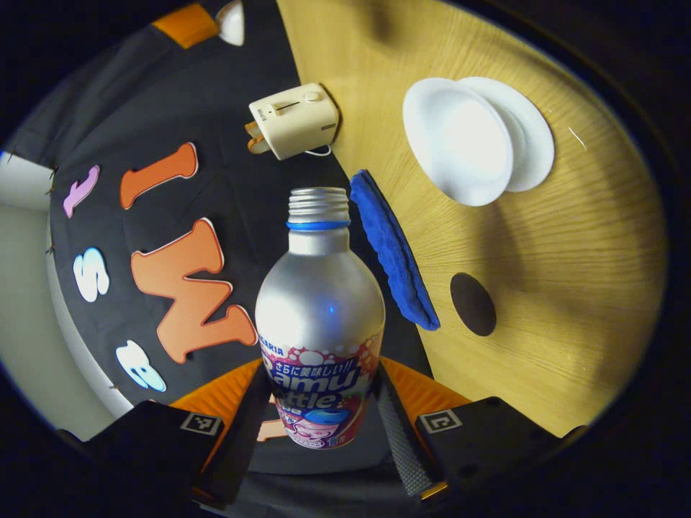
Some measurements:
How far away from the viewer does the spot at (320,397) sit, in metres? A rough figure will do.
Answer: The camera is 0.09 metres from the spot at (320,397).
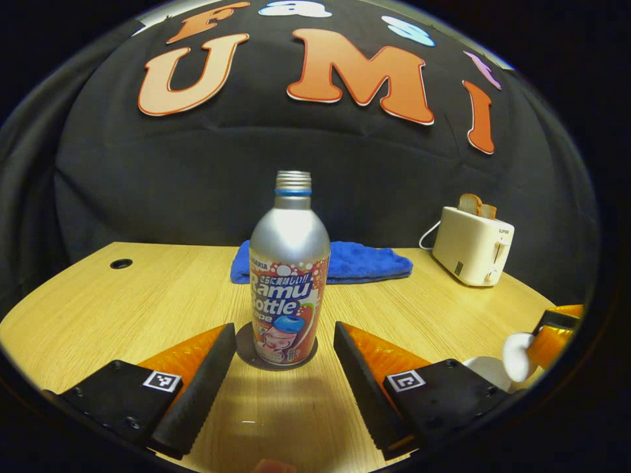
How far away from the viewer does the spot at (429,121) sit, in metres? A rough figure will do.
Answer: The camera is 0.39 metres from the spot at (429,121).
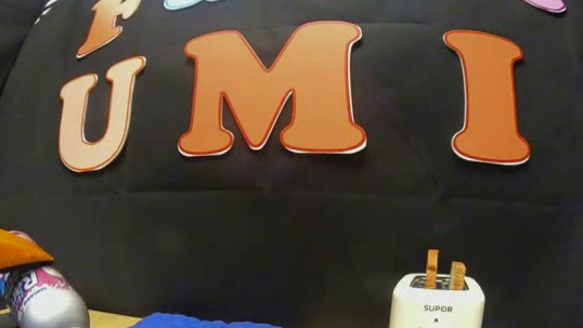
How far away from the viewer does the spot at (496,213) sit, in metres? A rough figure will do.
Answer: The camera is 0.51 metres from the spot at (496,213).
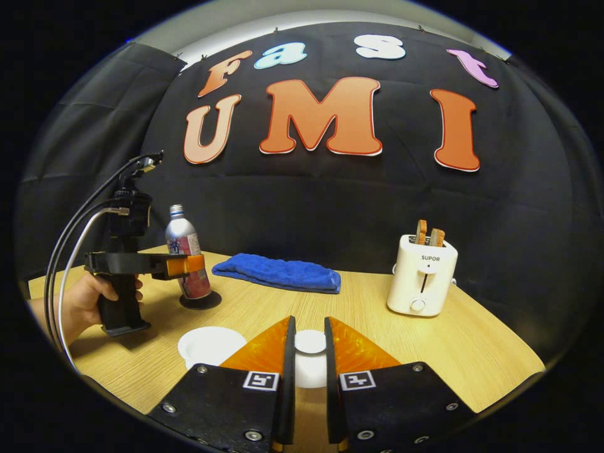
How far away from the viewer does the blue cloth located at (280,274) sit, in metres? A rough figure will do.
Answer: The camera is 0.52 metres from the blue cloth located at (280,274).
